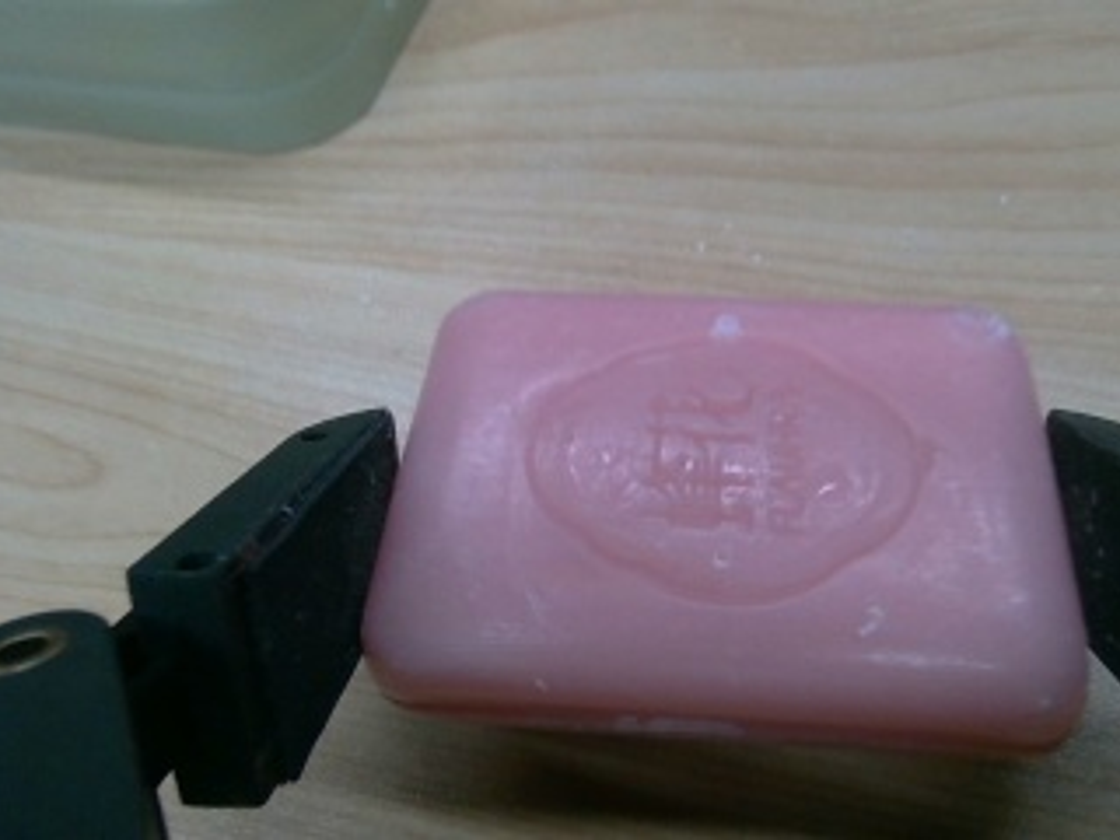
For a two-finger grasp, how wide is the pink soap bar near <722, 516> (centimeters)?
4.7
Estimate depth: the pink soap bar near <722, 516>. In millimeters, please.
77
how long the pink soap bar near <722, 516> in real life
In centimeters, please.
7.0
